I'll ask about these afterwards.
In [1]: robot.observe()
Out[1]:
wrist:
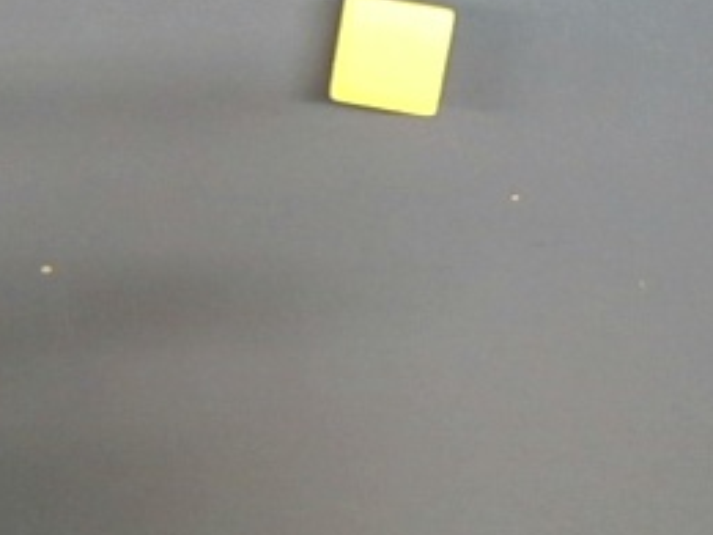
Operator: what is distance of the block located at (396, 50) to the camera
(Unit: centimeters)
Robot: 48.5 cm
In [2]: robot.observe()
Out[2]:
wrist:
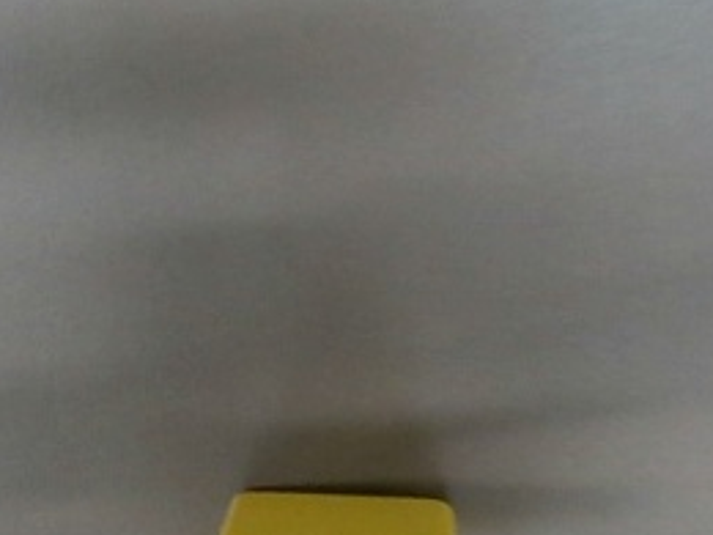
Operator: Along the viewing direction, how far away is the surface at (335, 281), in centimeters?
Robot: 22.5 cm
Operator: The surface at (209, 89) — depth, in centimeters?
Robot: 21.5 cm
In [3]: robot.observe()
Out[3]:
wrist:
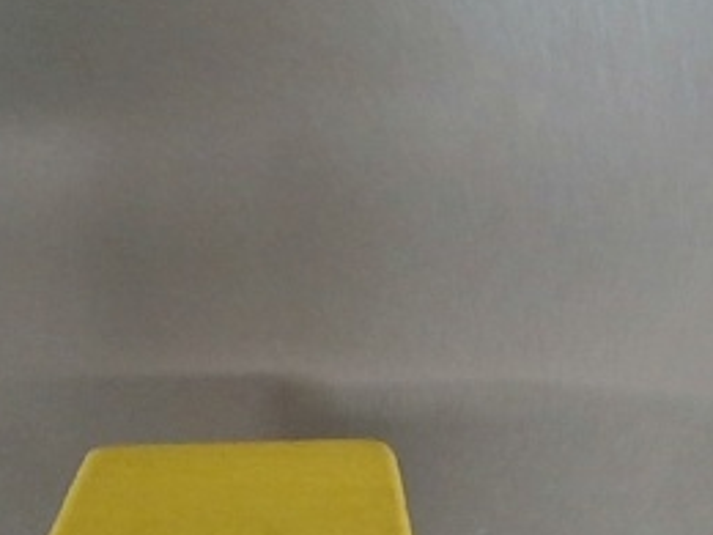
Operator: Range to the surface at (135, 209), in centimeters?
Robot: 19.2 cm
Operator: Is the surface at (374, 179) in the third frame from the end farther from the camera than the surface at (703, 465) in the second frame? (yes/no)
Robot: Yes
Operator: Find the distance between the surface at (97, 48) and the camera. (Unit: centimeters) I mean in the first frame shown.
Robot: 52.0 cm
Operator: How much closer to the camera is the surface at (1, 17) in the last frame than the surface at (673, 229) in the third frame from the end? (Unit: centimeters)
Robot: 37.2 cm
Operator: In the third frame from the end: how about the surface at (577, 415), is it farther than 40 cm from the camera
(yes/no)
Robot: Yes
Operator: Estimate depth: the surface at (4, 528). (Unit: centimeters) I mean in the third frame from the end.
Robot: 59.4 cm
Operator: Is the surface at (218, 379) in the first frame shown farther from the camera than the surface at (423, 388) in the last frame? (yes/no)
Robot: Yes
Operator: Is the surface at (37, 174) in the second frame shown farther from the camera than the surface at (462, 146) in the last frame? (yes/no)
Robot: Yes
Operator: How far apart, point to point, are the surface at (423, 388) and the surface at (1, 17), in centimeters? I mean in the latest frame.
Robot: 10.3 cm
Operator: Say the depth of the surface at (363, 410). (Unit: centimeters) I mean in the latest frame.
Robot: 20.5 cm
